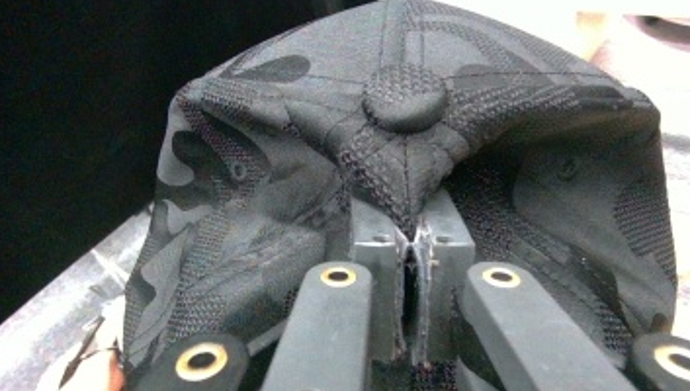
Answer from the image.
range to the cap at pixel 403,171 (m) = 0.09
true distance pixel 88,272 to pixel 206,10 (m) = 1.00
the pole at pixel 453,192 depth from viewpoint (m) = Not in the image
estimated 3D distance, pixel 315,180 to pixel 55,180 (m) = 1.50
